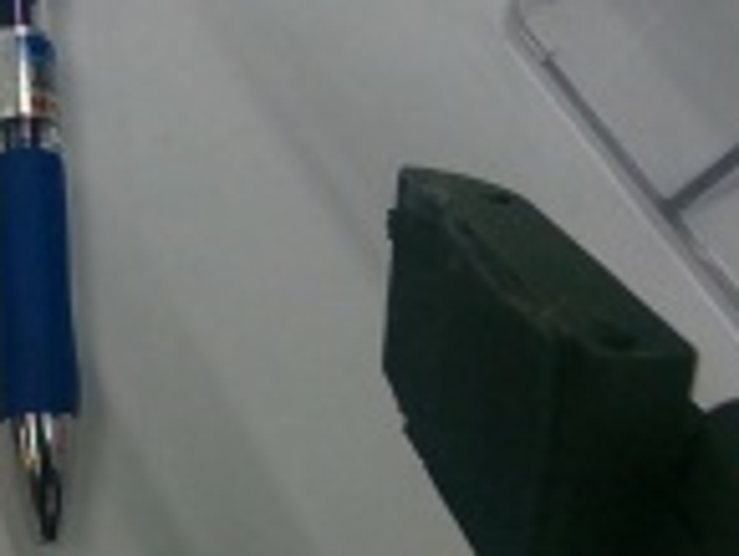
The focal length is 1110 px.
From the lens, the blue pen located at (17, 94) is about 160 mm away.
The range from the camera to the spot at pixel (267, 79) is 178 mm.
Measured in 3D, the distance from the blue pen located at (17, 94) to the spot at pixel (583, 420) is 110 mm.
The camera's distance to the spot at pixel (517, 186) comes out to 182 mm.
